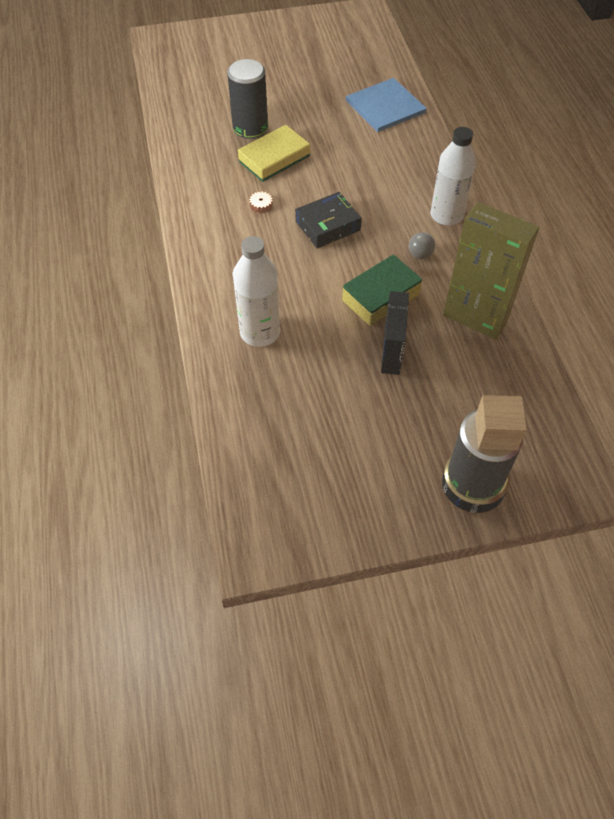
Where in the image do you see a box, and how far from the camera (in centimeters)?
[328,219], 126.8 centimeters

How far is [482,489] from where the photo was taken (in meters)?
0.959

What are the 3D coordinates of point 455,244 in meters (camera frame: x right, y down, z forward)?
(0.245, -0.273, 1.278)

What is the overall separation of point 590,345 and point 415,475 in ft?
4.668

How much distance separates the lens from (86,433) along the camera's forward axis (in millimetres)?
2106

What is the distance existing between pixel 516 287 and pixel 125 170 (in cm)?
194.2

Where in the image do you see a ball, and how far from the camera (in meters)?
(421, 245), 1.226 meters

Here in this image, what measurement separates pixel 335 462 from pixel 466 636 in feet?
3.076

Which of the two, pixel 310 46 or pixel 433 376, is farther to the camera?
pixel 310 46

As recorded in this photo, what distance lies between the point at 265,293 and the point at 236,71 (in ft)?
1.641

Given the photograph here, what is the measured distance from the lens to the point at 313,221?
4.152 feet

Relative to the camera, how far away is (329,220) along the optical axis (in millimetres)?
1267

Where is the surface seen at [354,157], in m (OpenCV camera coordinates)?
(0.086, -0.455, 1.395)

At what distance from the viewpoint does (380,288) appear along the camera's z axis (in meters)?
1.179

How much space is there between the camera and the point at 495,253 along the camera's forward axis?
41.08 inches

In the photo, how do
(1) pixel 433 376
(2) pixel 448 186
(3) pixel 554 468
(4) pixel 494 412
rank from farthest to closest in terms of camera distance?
(2) pixel 448 186, (1) pixel 433 376, (3) pixel 554 468, (4) pixel 494 412

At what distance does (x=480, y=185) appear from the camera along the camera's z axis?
2.630 m

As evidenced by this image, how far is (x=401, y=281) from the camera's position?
3.895 feet

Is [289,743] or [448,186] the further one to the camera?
[289,743]
